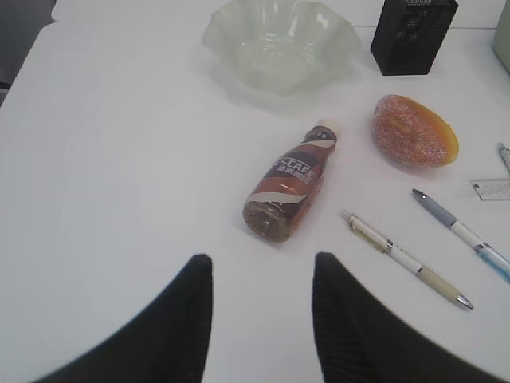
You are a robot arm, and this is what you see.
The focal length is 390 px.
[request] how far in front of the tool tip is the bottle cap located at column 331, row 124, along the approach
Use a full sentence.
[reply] In the gripper's forward direction, the gap from the tips to the bottle cap located at column 331, row 124 measures 0.360 metres.
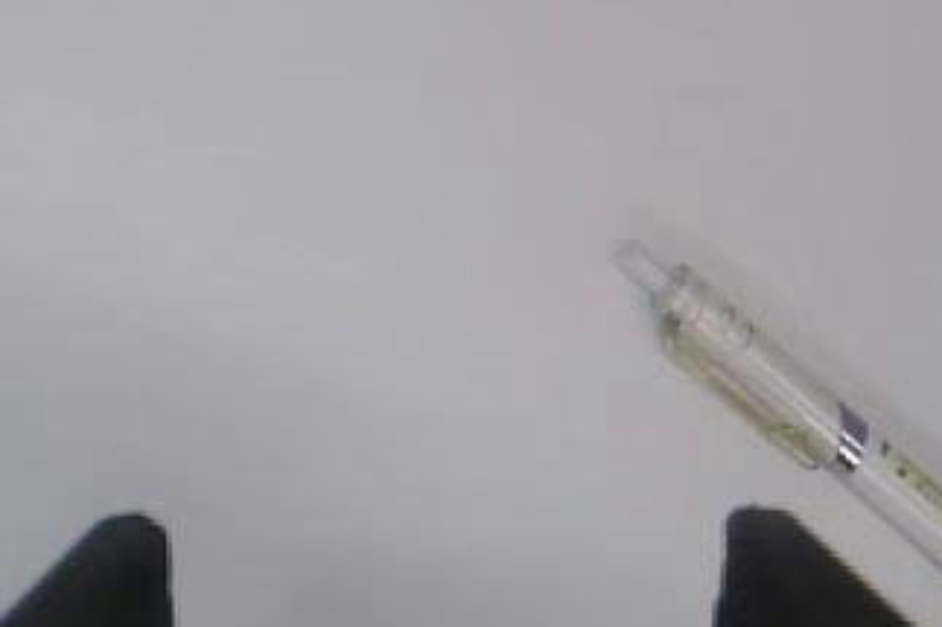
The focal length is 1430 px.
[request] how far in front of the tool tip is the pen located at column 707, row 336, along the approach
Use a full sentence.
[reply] In the gripper's forward direction, the gap from the tips to the pen located at column 707, row 336 measures 0.158 metres.
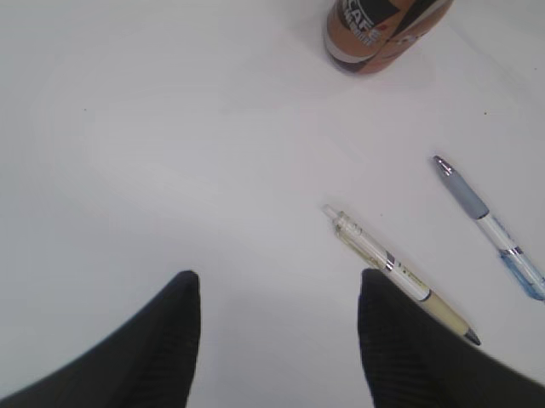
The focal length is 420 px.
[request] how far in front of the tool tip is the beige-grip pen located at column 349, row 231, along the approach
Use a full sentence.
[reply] In the gripper's forward direction, the gap from the tips to the beige-grip pen located at column 349, row 231 measures 0.162 metres.
